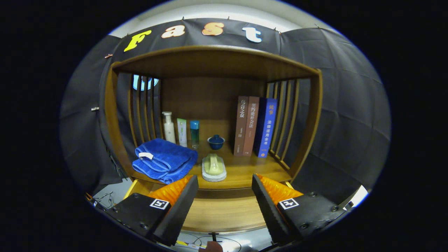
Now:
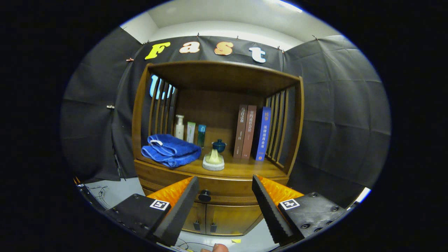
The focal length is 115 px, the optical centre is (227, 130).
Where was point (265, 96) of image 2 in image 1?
[266, 81]
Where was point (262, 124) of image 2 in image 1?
[266, 118]
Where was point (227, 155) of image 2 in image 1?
[227, 153]
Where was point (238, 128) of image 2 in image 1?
[238, 124]
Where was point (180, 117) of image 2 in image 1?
[168, 114]
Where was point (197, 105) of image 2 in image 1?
[186, 96]
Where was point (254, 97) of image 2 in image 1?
[253, 82]
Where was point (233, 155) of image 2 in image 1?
[234, 153]
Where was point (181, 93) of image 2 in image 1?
[166, 83]
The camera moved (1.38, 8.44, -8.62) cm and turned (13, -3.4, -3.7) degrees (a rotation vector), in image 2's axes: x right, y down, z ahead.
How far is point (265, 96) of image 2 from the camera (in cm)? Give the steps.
In image 1: (266, 81)
Lens distortion: too large to triangulate
Depth: about 61.9 cm
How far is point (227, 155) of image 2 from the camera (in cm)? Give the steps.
In image 1: (227, 153)
Lens distortion: too large to triangulate
Depth: about 52.3 cm
